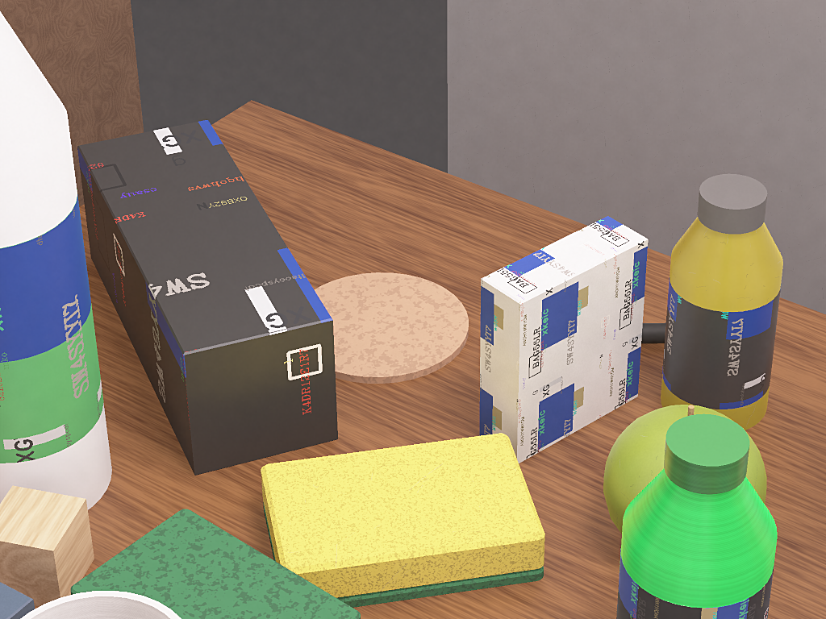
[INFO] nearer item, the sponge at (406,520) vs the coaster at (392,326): The sponge.
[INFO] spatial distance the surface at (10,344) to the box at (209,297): 4.5 inches.
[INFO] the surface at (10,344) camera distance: 33.3 inches.
